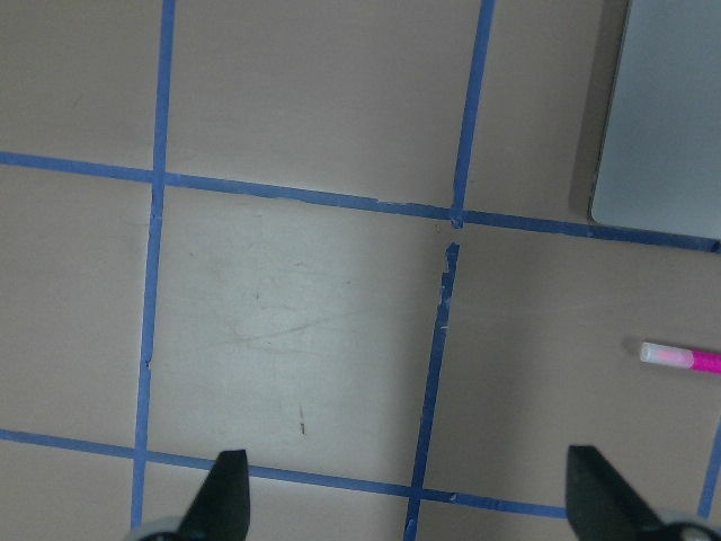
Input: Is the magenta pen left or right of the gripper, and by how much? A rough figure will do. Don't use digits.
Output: Right by twenty-two centimetres.
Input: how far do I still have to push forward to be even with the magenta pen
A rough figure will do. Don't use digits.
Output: Twenty-five centimetres.
